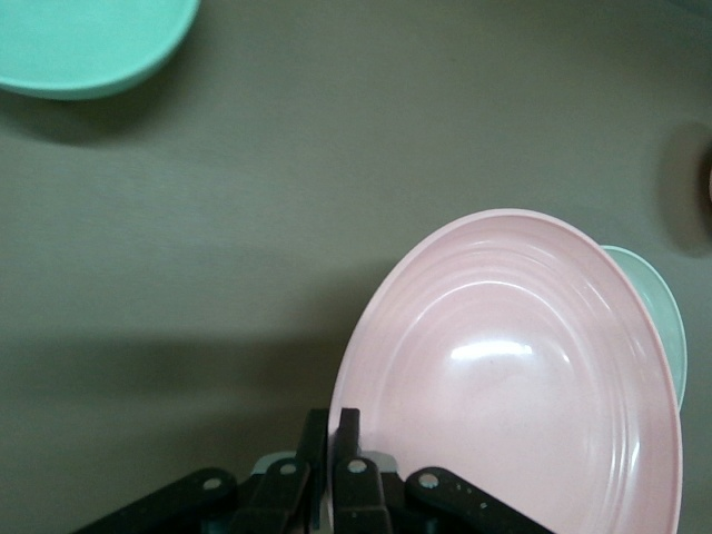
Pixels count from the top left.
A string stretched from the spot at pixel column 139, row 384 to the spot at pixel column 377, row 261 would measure 16.1 cm.
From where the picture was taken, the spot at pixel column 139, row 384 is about 23.9 cm away.
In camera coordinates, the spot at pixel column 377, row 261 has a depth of 29.3 cm.
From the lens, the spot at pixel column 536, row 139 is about 34.6 cm away.
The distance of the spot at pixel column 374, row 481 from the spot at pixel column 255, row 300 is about 17.0 cm.
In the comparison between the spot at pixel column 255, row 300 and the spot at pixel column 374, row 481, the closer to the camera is the spot at pixel column 374, row 481.
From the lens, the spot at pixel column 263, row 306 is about 26.5 cm away.
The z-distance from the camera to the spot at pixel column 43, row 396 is 22.3 cm.
